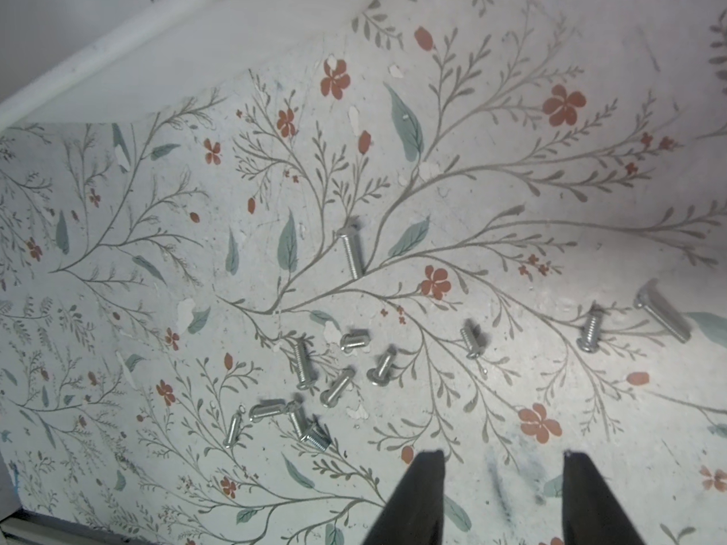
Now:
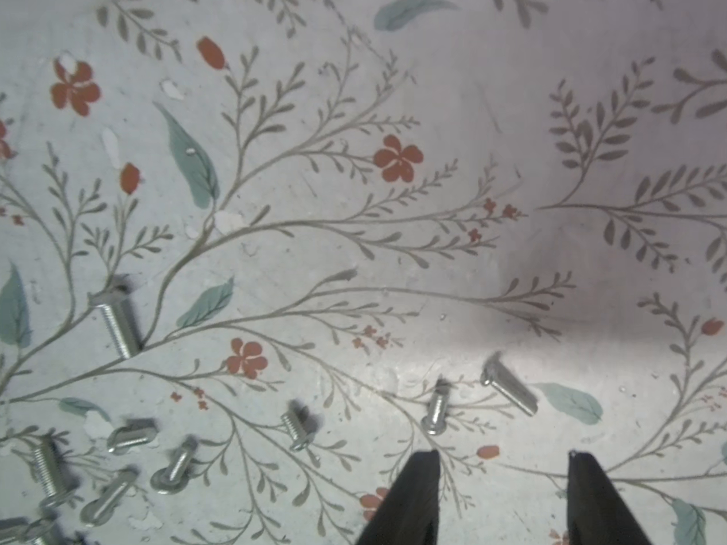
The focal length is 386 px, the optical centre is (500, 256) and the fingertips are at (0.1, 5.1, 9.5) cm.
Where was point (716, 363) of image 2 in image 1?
out of view
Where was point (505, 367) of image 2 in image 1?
[659, 295]
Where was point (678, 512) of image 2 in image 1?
out of view
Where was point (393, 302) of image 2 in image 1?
[554, 233]
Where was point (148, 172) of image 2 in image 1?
[376, 136]
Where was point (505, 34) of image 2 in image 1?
out of view
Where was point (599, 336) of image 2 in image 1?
out of view
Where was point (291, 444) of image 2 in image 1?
[465, 356]
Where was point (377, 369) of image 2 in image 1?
[538, 294]
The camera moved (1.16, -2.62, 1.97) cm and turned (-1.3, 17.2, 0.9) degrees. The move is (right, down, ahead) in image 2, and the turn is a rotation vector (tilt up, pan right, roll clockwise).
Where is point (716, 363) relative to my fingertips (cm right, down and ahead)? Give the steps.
Same point in image 1: out of view, so can't triangulate
Depth ≈ 12.7 cm
Right of the camera ≈ 7.1 cm
Down from the camera ≈ 3.3 cm
Offset = (right, down, depth) - fingertips = (7.1, 3.3, 12.7) - (0.1, 5.1, 9.5) = (7.0, -1.8, 3.2) cm
Between the fingers? no
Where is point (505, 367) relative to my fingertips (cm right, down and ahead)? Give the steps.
Same point in image 1: (659, 295)
Lens distortion: small
With the camera's turn undone = (659, 295) rotated by (1.3, -17.2, -0.9) degrees = (535, 282)
Shift in y = 282 - 367 = -85 px
Pixels from centre = 282 - 256 = 26 px
Depth = (focal length · move down - pixels from centre · move ahead) / shift = (386 · (-2.62) - 26 · 1.97) / (-85) = (-1011.32 - 51.22) / (-85) = -1062.54 / (-85) = 12.5 cm
Right of the camera ≈ 0.2 cm
Down from the camera ≈ 3.3 cm
Offset = (right, down, depth) - fingertips = (0.2, 3.3, 12.5) - (0.1, 5.1, 9.5) = (0.1, -1.8, 3.0) cm
Between the fingers? no
